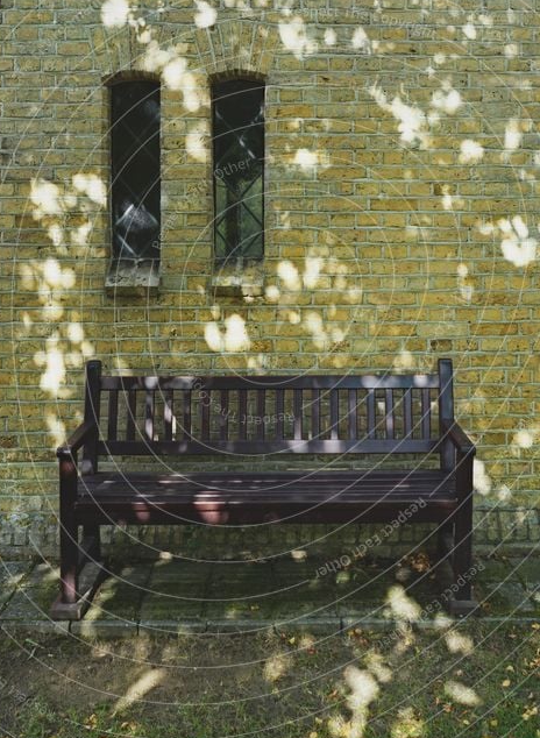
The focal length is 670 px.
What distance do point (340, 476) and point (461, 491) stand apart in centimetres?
83

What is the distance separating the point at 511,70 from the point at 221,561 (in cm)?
411

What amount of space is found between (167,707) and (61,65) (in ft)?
13.8

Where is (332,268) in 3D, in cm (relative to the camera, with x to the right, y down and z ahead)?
(46, -74, 488)

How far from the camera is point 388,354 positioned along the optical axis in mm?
4952

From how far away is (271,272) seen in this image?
4.88 metres

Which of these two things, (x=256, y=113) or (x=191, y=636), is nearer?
(x=191, y=636)

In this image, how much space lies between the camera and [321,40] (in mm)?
4691

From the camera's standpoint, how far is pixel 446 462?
4531mm

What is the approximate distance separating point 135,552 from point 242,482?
1.13 meters

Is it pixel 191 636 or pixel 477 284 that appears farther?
pixel 477 284

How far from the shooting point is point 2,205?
4.88 meters

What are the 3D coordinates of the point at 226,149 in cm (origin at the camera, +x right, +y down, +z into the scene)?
(-33, -168, 503)

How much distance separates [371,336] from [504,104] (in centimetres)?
196

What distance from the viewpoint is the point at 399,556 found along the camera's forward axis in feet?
16.0

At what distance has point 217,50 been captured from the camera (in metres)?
4.72

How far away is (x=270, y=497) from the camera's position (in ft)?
13.3

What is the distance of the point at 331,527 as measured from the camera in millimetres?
5023

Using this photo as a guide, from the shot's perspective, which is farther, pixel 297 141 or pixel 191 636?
pixel 297 141

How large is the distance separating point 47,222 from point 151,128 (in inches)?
42.2

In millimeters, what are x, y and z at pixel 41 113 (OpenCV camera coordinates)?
(-1659, -1856, 4799)
